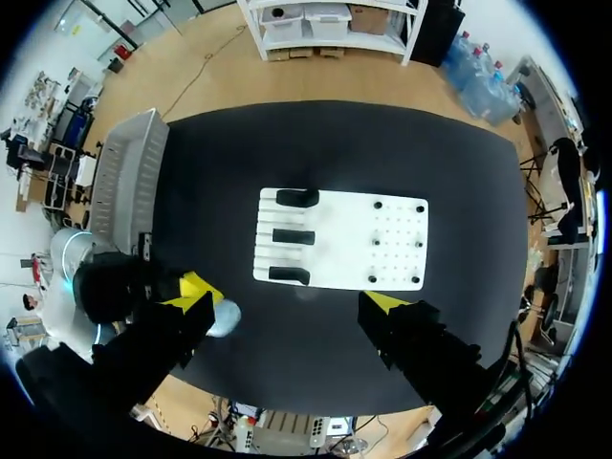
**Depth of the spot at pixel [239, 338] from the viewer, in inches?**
13.2 in.

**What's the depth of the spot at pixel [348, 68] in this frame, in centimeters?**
112.1 cm.

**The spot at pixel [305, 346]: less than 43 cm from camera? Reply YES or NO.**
YES.

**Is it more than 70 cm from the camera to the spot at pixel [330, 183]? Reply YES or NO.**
NO.

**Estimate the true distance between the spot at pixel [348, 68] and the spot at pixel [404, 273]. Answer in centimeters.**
148.8 cm.

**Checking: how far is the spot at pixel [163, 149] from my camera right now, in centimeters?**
39.3 cm.

